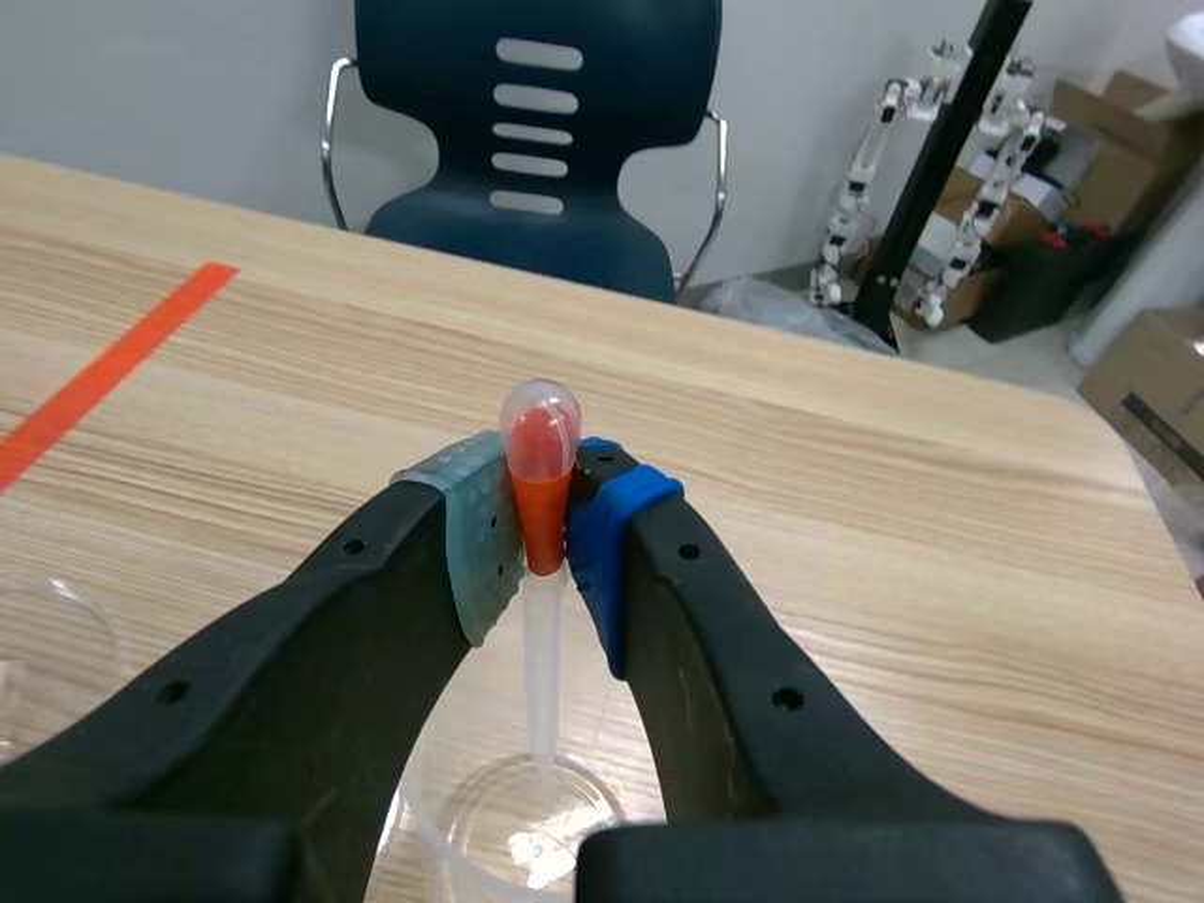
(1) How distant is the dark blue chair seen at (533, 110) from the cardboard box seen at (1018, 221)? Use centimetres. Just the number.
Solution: 134
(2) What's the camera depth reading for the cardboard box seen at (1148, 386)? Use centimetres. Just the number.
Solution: 167
